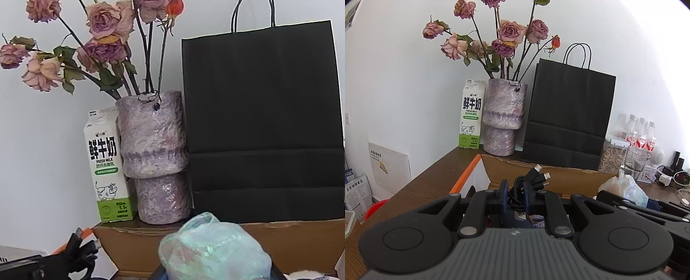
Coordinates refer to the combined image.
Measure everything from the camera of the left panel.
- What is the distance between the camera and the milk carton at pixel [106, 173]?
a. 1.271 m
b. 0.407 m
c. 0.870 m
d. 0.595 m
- d.
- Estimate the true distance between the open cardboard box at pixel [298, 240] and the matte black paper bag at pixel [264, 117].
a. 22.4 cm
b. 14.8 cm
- a.
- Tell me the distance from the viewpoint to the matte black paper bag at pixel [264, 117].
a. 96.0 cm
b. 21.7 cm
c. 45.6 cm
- c.
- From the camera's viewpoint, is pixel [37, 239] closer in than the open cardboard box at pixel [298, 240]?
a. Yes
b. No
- b.
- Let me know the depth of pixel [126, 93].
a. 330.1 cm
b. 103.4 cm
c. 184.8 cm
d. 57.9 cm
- d.
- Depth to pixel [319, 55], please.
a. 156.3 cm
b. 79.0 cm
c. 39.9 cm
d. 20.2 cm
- c.
